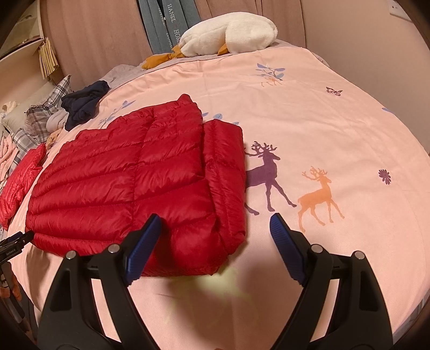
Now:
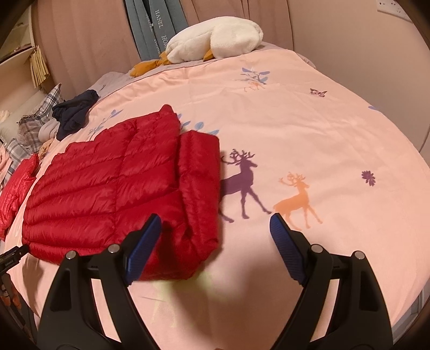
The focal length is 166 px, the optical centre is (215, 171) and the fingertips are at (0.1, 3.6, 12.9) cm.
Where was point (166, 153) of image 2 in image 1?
[191, 141]
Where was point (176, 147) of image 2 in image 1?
[201, 134]
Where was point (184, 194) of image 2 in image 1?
[211, 183]
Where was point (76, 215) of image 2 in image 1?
[87, 204]
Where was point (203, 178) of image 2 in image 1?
[230, 167]
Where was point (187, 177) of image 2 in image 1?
[213, 165]
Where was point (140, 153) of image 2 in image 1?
[161, 140]
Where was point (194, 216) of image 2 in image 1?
[222, 207]
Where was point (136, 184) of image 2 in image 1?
[159, 171]
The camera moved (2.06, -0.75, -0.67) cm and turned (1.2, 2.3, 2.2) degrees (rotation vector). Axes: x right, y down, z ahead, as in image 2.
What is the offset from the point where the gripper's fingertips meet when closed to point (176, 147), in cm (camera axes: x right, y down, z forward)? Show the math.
Match in image 1: (201, 134)
Lens distortion: small
Corrected for the turn = (201, 134) rotated by (-1.2, -2.3, -2.2) degrees = (193, 138)
Shift in x = 193 - 176 = 17 px
Pixels from centre = 193 - 215 = -22 px
Depth = (focal length * move right - pixels from centre * move ahead) / shift = (166 * 2.06 - (-22) * (-0.67)) / 17 = (341.96 - 14.74) / 17 = 327.22 / 17 = 19.2 cm
Right of the camera ~ -4.6 cm
Down from the camera ~ -2.9 cm
Offset = (right, down, depth) - fingertips = (-4.6, -2.9, 19.2) - (0.1, 3.6, 12.9) = (-4.7, -6.5, 6.3) cm
If I closed now, would that point be between the fingertips? no
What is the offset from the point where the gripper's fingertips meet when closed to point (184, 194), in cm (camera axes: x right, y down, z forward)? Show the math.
Match in image 1: (211, 183)
Lens distortion: small
Corrected for the turn = (211, 183) rotated by (-1.2, -2.3, -2.2) degrees = (205, 187)
Shift in x = 205 - 184 = 21 px
Pixels from centre = 205 - 215 = -10 px
Depth = (focal length * move right - pixels from centre * move ahead) / shift = (166 * 2.06 - (-10) * (-0.67)) / 21 = (341.96 - 6.7) / 21 = 335.26 / 21 = 16.0 cm
Right of the camera = (x - centre x) * depth / focal length = (184 - 215) * 16.0 / 166 = -3.0 cm
Down from the camera = (y - centre y) * depth / focal length = (194 - 171) * 16.0 / 166 = 2.2 cm
Offset = (right, down, depth) - fingertips = (-3.0, 2.2, 16.0) - (0.1, 3.6, 12.9) = (-3.1, -1.4, 3.1) cm
If I closed now, would that point be between the fingertips? no
